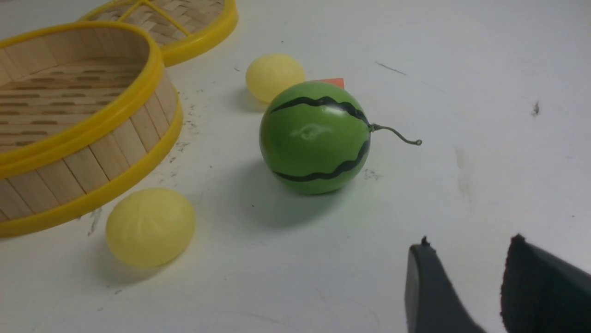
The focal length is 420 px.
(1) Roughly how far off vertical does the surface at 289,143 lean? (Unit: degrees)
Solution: About 32°
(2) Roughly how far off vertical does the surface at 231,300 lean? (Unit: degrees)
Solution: About 90°
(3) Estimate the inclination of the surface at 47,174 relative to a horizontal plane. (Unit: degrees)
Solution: About 87°
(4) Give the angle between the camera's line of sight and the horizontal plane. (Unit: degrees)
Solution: About 42°
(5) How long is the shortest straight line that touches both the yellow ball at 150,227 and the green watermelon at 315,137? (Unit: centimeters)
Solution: About 5.5cm
